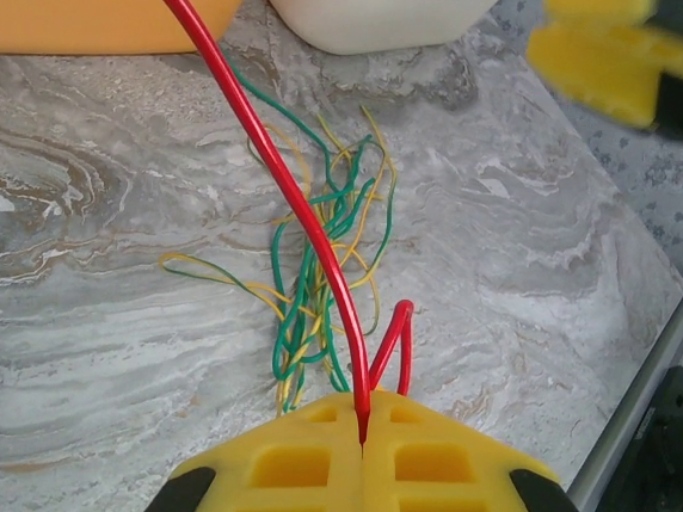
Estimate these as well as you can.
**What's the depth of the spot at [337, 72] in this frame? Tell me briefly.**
It's 0.370 m away.

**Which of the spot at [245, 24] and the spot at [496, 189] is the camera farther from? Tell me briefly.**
The spot at [496, 189] lies farther out.

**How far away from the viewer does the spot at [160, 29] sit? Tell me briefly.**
About 0.257 m.

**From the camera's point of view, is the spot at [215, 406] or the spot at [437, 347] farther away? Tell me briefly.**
It's the spot at [437, 347].

